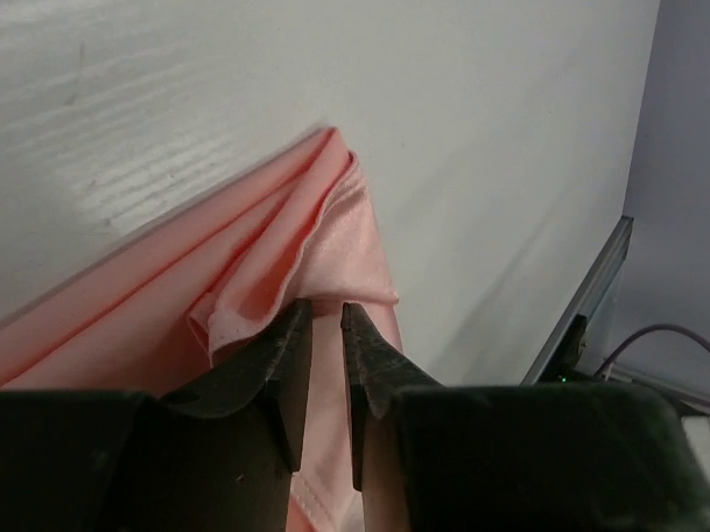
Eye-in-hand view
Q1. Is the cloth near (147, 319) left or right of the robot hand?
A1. left

